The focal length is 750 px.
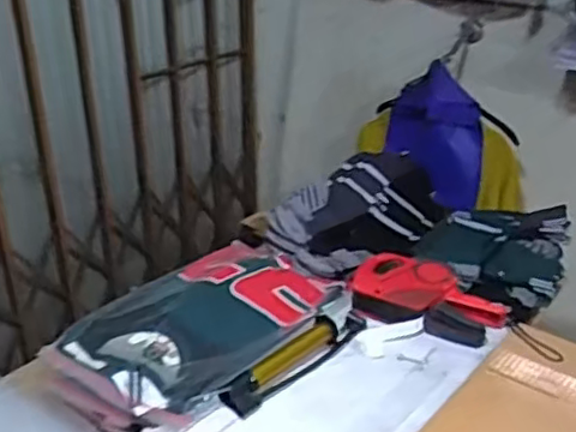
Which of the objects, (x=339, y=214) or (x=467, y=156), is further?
(x=467, y=156)

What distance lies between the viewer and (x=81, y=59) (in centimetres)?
192.2

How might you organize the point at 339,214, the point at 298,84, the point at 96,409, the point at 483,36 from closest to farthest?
the point at 96,409 < the point at 339,214 < the point at 483,36 < the point at 298,84

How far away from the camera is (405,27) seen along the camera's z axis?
6.582 ft

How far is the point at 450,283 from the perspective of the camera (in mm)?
1054

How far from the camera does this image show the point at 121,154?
2.107 metres

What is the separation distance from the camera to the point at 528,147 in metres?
2.179

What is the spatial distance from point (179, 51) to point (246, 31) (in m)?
0.241

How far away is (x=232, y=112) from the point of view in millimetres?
2372

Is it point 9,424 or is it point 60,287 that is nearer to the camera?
point 9,424

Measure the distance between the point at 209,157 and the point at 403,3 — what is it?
778mm

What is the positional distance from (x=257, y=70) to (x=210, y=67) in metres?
0.153

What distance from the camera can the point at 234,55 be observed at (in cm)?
230.2

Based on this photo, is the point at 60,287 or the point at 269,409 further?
the point at 60,287

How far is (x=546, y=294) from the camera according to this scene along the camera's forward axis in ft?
4.130

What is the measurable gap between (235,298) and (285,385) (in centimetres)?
20.9

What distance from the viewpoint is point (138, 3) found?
6.575 feet

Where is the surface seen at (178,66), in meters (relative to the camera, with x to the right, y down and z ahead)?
(-0.310, -0.425, 2.162)

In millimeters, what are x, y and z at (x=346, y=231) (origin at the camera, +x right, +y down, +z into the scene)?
(113, 29, 1444)

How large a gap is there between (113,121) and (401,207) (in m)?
0.947

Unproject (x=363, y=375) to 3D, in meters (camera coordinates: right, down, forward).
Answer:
(0.099, 0.210, 0.979)

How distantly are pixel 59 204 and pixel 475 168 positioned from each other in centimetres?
106.4

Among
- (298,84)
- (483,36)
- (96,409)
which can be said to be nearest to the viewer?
(96,409)
